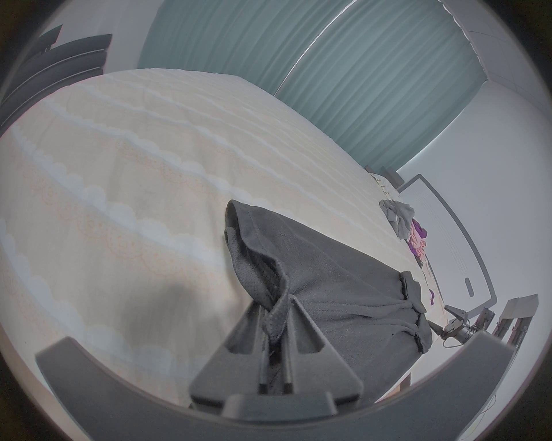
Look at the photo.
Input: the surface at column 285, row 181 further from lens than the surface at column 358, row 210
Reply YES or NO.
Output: NO
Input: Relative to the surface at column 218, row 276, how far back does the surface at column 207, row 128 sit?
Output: 8.9 cm
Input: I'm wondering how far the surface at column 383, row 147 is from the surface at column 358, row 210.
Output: 166.1 cm
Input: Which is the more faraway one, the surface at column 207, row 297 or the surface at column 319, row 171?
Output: the surface at column 319, row 171
